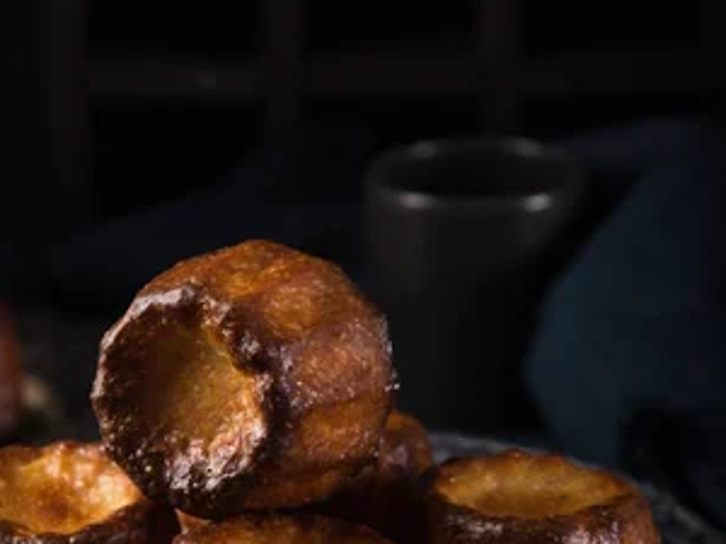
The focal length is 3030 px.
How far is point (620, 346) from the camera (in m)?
0.74
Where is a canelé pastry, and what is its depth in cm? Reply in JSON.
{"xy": [245, 380], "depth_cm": 57.0}
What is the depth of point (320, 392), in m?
0.56
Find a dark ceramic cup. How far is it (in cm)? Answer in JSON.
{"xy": [465, 267], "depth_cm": 78.6}
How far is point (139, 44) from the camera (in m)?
1.04
